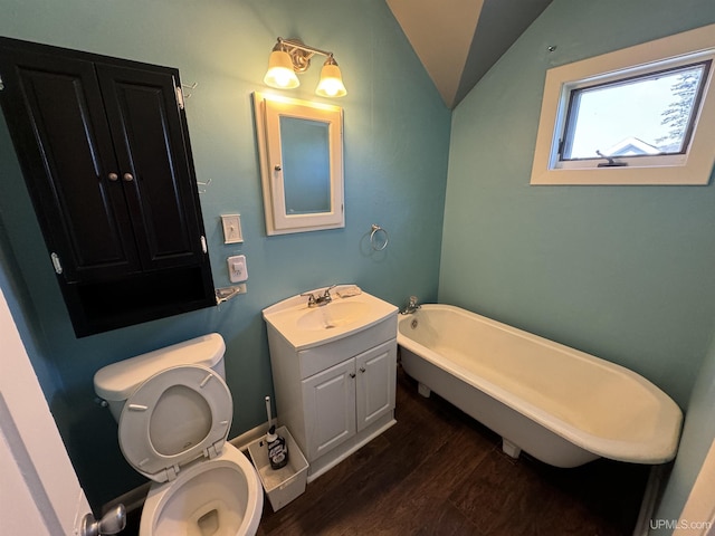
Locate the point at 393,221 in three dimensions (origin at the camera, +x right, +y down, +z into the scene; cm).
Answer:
(26, -33, 205)

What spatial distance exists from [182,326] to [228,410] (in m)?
0.45

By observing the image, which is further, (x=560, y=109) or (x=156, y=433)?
(x=560, y=109)

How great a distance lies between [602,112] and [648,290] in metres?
1.02

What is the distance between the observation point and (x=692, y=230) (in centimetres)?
135

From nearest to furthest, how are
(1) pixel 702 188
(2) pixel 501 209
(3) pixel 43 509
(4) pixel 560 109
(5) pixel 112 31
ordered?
(3) pixel 43 509, (5) pixel 112 31, (1) pixel 702 188, (4) pixel 560 109, (2) pixel 501 209

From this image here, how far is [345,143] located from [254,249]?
811 millimetres

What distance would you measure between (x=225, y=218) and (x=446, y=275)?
6.03 ft

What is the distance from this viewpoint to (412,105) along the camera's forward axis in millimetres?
1936

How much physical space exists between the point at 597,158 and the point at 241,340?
2.25m

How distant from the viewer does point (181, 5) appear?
1114mm

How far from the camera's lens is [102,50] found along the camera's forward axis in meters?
1.02

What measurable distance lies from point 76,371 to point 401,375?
1934 millimetres

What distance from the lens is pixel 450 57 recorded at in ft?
5.77

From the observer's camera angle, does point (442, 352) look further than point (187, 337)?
Yes

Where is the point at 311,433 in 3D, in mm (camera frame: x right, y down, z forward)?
(-235, 842, 1445)

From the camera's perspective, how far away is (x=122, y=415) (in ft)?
3.30

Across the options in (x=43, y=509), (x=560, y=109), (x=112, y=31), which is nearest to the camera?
(x=43, y=509)

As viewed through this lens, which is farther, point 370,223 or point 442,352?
point 442,352

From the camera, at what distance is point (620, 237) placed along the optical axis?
1.55 m

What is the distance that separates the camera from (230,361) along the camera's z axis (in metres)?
1.53

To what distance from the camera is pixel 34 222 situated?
39.0 inches

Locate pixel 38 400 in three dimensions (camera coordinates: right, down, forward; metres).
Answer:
(-0.48, 0.20, 0.43)
